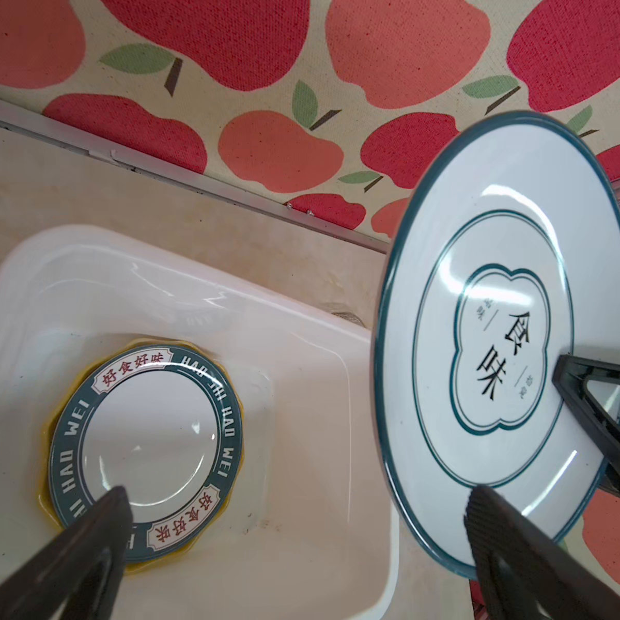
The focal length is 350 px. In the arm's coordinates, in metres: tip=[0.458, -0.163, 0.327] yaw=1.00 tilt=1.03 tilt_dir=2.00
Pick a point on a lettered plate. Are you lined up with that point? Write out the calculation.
Lettered plate: at (148, 433)
Going straight down, the gripper lands at: (78, 455)
Gap right in the picture ~ 0.055 m
Gap up in the picture ~ 0.015 m
Picture right, in the arm's axes = (cos(yaw), sin(yaw)) = (cos(1.00), sin(1.00)) = (0.540, 0.841)
Picture up, in the arm's axes = (-sin(yaw), cos(yaw)) = (-0.841, 0.540)
Move = gap right * picture right + gap up * picture up = 0.055 * (0.540, 0.841) + 0.015 * (-0.841, 0.540) = (0.017, 0.054) m
Target = tip + move = (0.458, -0.163) + (0.017, 0.054) = (0.475, -0.109) m
Distance to move = sqrt(0.017**2 + 0.054**2) = 0.057 m
Lined up (within 0.02 m)? 0.057 >= 0.02, so no
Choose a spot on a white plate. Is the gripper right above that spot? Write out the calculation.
White plate: at (509, 287)
Going straight down, the gripper lands at: (78, 455)
Gap right in the picture ~ 0.103 m
Gap up in the picture ~ 0.076 m
Picture right, in the arm's axes = (cos(yaw), sin(yaw)) = (cos(1.00), sin(1.00)) = (0.540, 0.841)
Picture up, in the arm's axes = (-sin(yaw), cos(yaw)) = (-0.841, 0.540)
Move = gap right * picture right + gap up * picture up = 0.103 * (0.540, 0.841) + 0.076 * (-0.841, 0.540) = (-0.008, 0.128) m
Target = tip + move = (0.458, -0.163) + (-0.008, 0.128) = (0.450, -0.035) m
Distance to move = sqrt((-0.008)**2 + 0.128**2) = 0.128 m
Lined up (within 0.02 m)? 0.128 >= 0.02, so no
